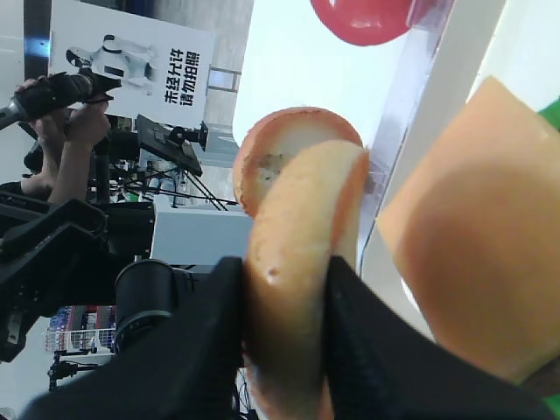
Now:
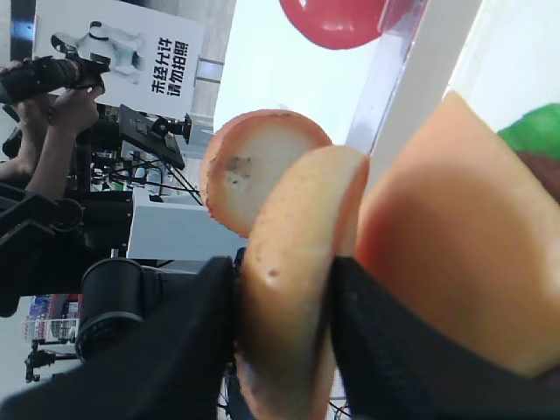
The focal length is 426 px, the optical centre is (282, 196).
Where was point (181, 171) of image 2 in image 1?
[199, 177]
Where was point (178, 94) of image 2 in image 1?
[190, 103]
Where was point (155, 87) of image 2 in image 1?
[168, 98]
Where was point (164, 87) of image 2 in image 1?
[176, 98]
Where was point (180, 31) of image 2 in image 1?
[192, 41]
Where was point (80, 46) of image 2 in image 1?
[94, 60]
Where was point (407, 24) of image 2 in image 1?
[433, 18]
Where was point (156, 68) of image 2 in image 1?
[168, 79]
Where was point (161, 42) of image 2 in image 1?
[173, 53]
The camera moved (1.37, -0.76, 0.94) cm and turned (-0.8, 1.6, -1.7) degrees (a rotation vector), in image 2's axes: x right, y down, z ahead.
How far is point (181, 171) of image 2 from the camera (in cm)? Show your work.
Match in image 1: (199, 177)
Lens distortion: small
Corrected for the turn = (199, 177) rotated by (0.8, -1.6, 1.7) degrees = (187, 168)
Shift in x = 187 - 181 = 6 px, too small to triangulate
Depth by eye ≈ 117.7 cm
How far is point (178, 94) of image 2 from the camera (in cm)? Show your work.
Match in image 1: (190, 103)
Lens distortion: small
Corrected for the turn = (190, 103) rotated by (0.8, -1.6, 1.7) degrees = (180, 93)
Shift in x = 180 - 178 = 2 px, too small to triangulate
Depth by eye ≈ 307.9 cm
